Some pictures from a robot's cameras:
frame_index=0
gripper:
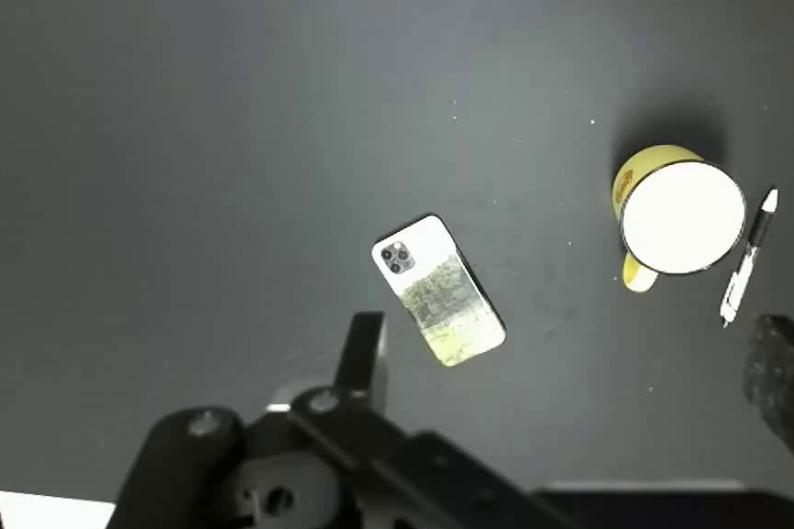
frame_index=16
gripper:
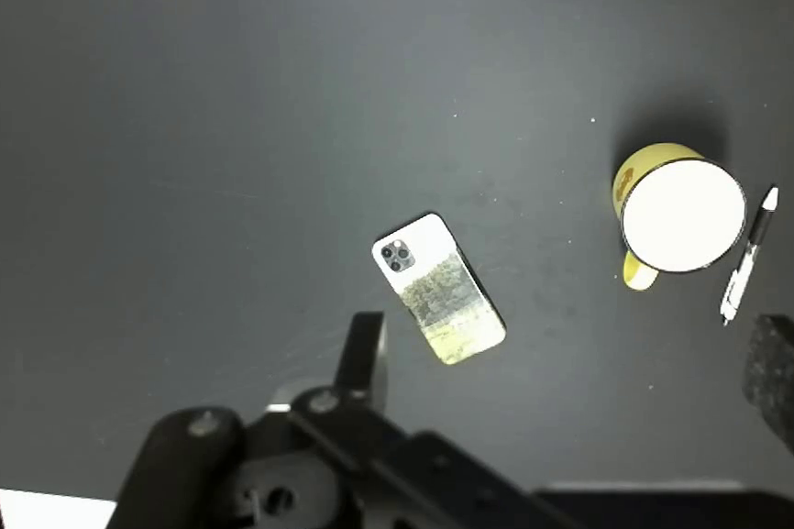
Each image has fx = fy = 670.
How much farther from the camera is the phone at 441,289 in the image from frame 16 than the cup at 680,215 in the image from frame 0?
13.0 centimeters.
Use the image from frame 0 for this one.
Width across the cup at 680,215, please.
9.8 centimeters.
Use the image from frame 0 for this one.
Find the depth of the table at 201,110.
61.3 centimeters.
